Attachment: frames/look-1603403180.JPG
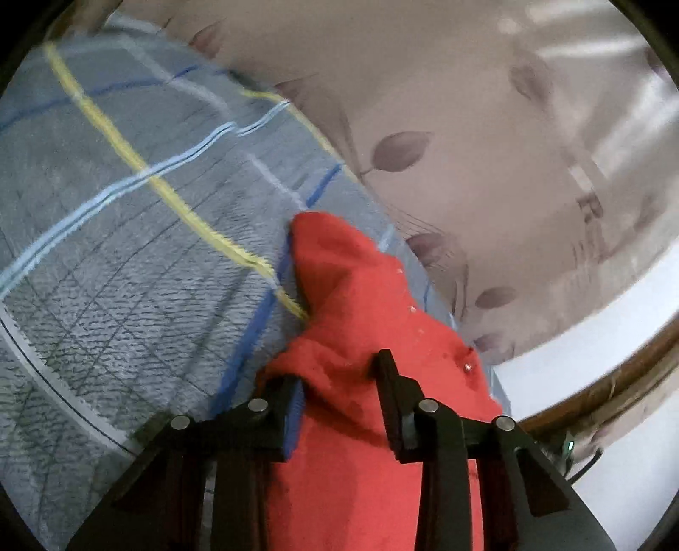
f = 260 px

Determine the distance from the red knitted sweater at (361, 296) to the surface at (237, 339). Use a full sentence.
The vector from the red knitted sweater at (361, 296) to the surface at (237, 339) has a length of 0.07 m.
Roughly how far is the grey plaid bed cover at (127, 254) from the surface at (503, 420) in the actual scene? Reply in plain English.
Straight-line distance, the grey plaid bed cover at (127, 254) to the surface at (503, 420): 0.16 m.
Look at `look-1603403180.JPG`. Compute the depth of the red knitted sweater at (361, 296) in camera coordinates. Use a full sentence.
The camera is separated from the red knitted sweater at (361, 296) by 0.14 m.
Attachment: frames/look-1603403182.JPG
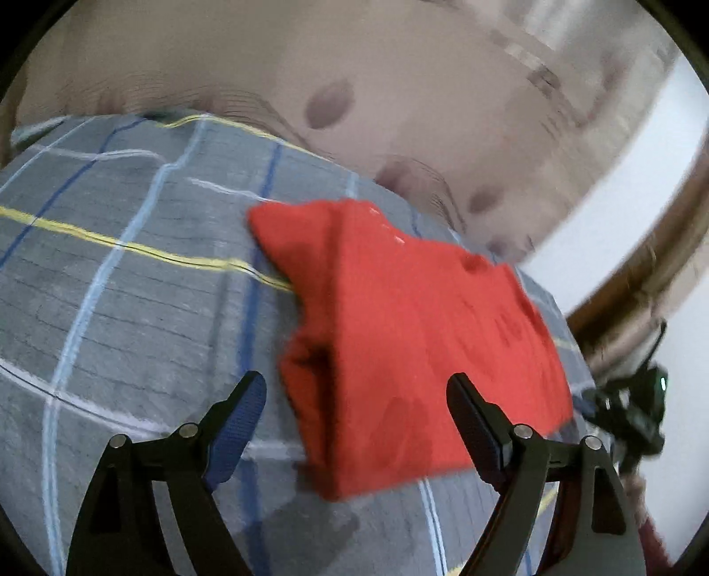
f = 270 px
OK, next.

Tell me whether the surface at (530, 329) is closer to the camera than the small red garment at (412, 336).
No.
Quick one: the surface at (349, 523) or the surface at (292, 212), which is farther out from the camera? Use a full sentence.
Of the two, the surface at (292, 212) and the surface at (349, 523), the farther is the surface at (292, 212).
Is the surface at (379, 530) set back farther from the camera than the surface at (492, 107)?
No.
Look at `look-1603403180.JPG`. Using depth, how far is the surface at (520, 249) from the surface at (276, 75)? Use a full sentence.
A straight line from the surface at (520, 249) to the surface at (276, 75) would be 0.42 m long.
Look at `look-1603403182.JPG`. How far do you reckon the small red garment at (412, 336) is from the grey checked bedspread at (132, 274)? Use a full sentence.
Measured in 3D, the distance from the small red garment at (412, 336) to the grey checked bedspread at (132, 274) is 0.19 m.
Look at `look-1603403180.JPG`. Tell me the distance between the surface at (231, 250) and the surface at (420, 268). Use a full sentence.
Measured point to point, the surface at (231, 250) and the surface at (420, 268) are 0.30 m apart.
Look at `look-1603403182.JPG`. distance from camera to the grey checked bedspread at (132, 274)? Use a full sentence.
The distance between the lens and the grey checked bedspread at (132, 274) is 0.13 m.
